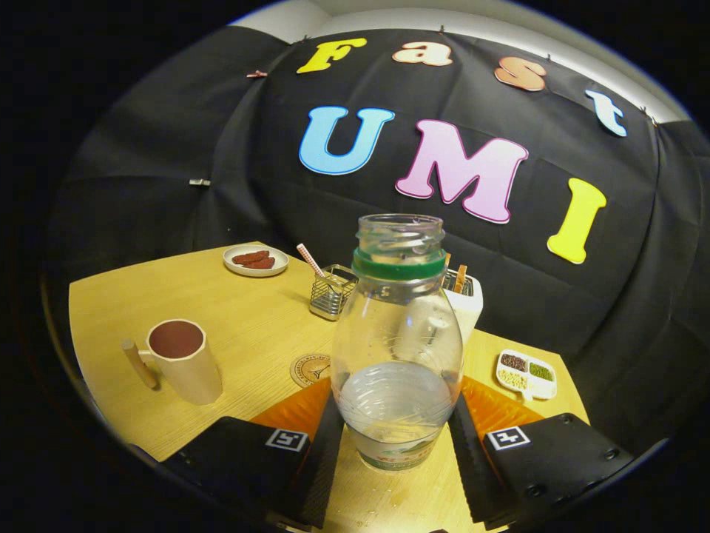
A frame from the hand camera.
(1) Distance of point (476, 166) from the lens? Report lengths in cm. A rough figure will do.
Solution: About 57 cm
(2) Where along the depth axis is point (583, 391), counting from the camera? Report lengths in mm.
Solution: About 437 mm
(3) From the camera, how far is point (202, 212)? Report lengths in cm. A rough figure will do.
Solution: About 95 cm
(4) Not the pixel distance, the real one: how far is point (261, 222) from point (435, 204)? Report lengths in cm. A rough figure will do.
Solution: About 66 cm
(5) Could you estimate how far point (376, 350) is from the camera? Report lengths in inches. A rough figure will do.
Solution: About 3 in
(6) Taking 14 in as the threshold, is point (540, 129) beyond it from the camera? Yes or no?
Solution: Yes
